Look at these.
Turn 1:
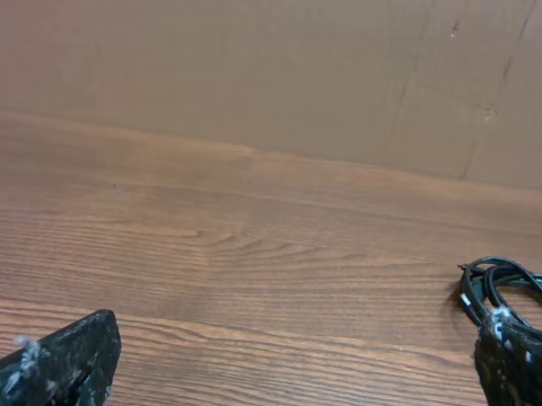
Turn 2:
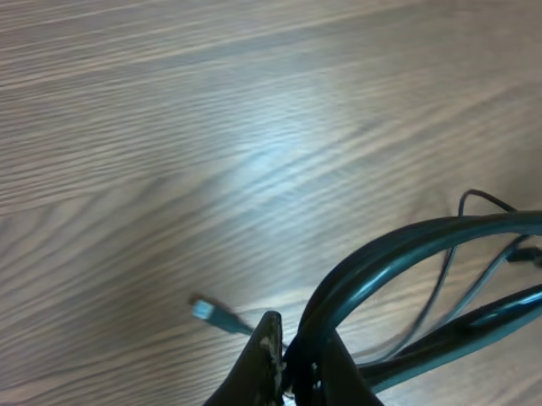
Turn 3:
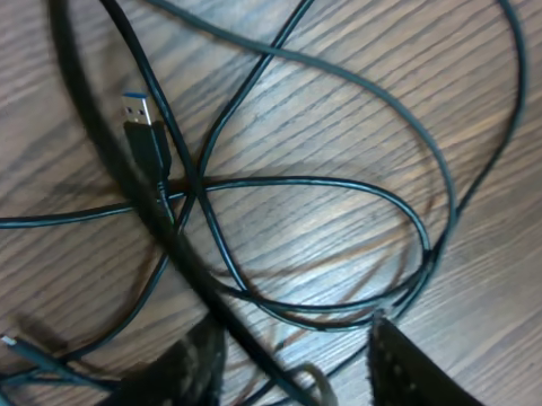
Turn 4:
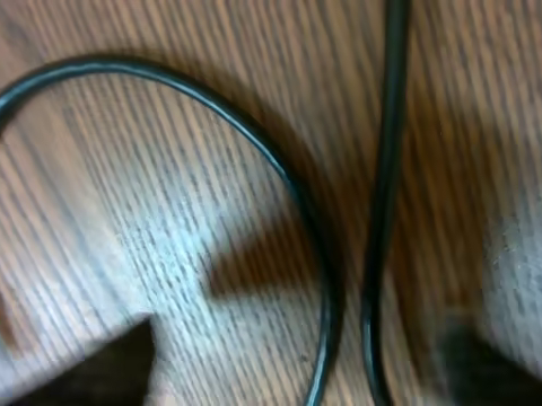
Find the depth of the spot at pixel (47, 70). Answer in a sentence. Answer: The depth at the spot at pixel (47, 70) is 11.0 cm.
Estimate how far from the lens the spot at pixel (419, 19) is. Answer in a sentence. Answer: The depth at the spot at pixel (419, 19) is 8.2 cm.
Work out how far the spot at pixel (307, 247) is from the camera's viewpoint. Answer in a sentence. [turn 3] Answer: The camera is separated from the spot at pixel (307, 247) by 22.1 cm.
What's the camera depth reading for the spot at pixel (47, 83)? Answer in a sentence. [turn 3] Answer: The camera sees the spot at pixel (47, 83) at a depth of 17.7 cm.
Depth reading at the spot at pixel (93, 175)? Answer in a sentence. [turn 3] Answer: The range from the camera to the spot at pixel (93, 175) is 19.1 cm.
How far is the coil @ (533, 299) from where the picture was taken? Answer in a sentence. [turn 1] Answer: The photo places the coil @ (533, 299) at a depth of 36.0 cm.
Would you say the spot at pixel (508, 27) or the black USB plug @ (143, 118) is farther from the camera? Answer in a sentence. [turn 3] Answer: Looking at the spot at pixel (508, 27) and the black USB plug @ (143, 118), the one further back is the spot at pixel (508, 27).
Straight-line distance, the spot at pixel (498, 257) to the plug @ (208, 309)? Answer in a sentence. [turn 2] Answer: distance from the spot at pixel (498, 257) to the plug @ (208, 309) is roughly 27.4 cm
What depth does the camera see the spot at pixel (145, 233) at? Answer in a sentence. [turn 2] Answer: The spot at pixel (145, 233) lies at roughly 30.0 cm from the camera.
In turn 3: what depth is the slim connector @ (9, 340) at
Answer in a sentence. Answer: The z-distance from the camera to the slim connector @ (9, 340) is 21.0 cm.
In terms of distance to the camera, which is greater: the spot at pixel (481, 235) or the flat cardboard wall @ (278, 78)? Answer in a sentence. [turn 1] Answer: Ranking the spot at pixel (481, 235) and the flat cardboard wall @ (278, 78) by depth, the farther comes out as the flat cardboard wall @ (278, 78).
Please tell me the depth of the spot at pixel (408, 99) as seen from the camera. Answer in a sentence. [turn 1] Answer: The spot at pixel (408, 99) has a depth from the camera of 56.5 cm.
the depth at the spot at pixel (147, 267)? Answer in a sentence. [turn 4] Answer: Looking through the camera, the spot at pixel (147, 267) is about 12.0 cm away.
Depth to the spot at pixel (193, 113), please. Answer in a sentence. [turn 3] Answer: The distance between the camera and the spot at pixel (193, 113) comes out to 19.0 cm.
